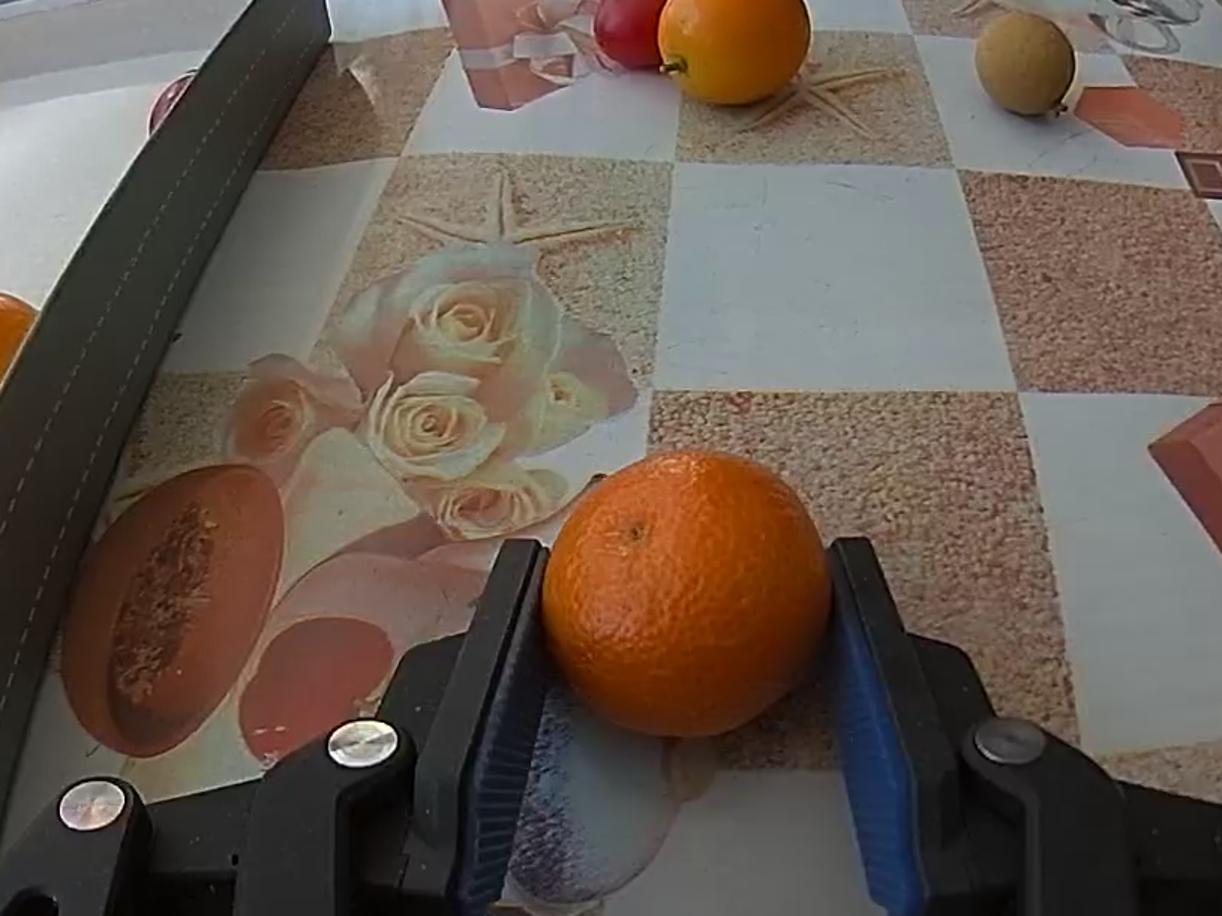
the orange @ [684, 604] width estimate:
1.3 in.
